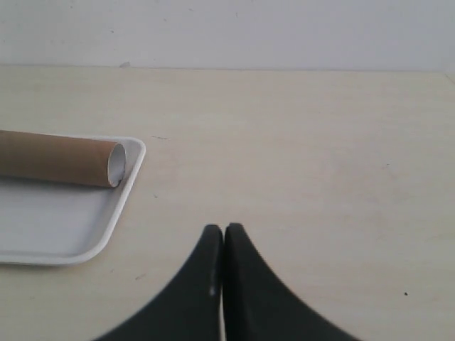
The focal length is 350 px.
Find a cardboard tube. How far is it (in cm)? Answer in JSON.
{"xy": [82, 161], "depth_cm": 36.9}
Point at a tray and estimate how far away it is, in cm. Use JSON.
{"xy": [55, 224], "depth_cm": 35.3}
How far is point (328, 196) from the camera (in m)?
0.385
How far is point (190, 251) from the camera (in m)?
0.326
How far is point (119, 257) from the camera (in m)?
0.321
